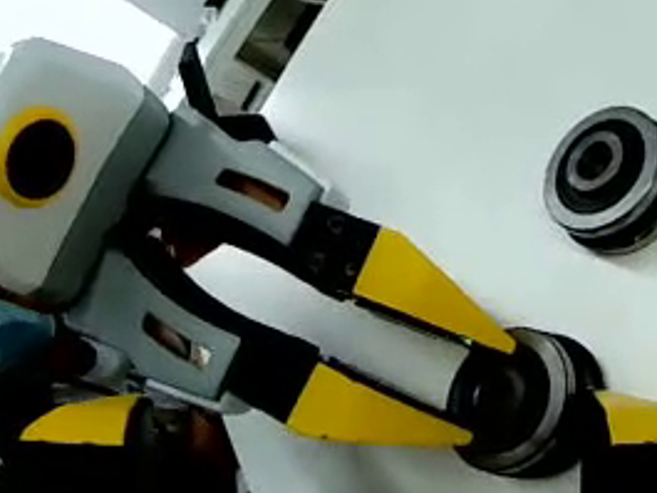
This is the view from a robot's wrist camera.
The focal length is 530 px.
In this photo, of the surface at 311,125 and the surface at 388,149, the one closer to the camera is the surface at 388,149.
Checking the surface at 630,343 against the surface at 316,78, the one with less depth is the surface at 630,343.
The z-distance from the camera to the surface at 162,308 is 15.2 cm.
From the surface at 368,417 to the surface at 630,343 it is 7.3 cm.
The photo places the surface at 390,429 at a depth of 13.2 cm.
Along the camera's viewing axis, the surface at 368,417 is 13.3 cm out.
